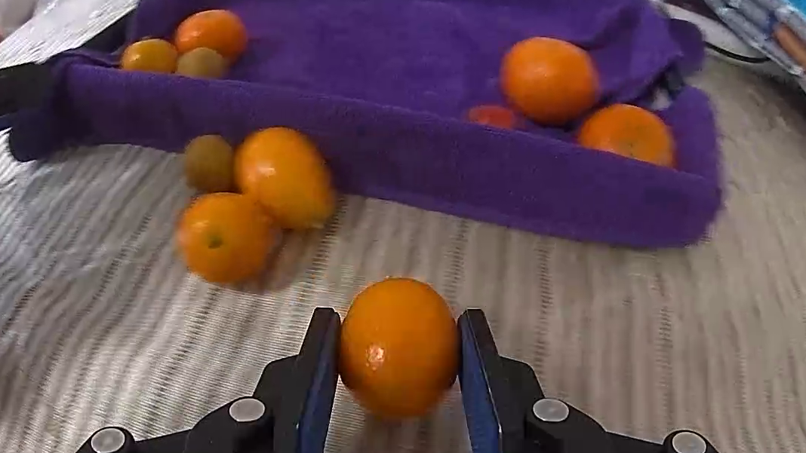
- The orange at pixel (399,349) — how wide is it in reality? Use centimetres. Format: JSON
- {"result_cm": 2.8}
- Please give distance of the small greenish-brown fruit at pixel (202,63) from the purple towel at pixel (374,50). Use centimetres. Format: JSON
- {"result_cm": 9.8}
